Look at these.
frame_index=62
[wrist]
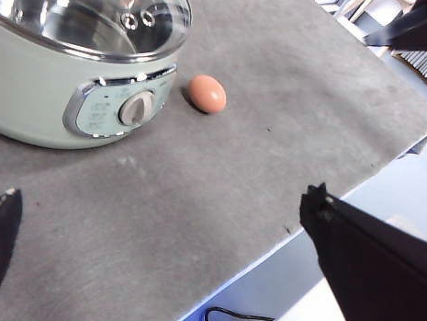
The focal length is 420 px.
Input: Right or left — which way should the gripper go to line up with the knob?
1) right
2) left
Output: 2)
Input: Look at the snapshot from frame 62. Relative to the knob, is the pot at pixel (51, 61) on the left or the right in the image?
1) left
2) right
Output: 1)
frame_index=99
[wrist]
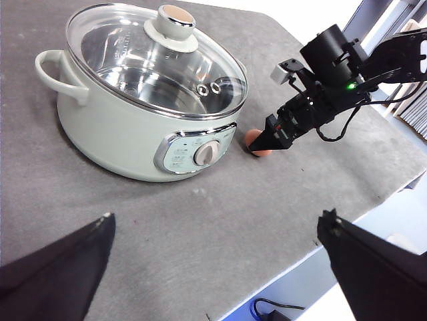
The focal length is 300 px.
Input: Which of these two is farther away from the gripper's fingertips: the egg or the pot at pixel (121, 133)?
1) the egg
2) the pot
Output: 1)
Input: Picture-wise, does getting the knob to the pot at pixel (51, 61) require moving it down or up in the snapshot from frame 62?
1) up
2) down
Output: 1)
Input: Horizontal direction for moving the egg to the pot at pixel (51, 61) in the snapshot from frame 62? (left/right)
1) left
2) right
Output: 1)
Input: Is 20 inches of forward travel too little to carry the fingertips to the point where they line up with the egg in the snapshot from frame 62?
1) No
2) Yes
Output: 1)
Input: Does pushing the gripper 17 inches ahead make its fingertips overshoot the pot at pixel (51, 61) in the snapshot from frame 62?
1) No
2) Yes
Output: 2)
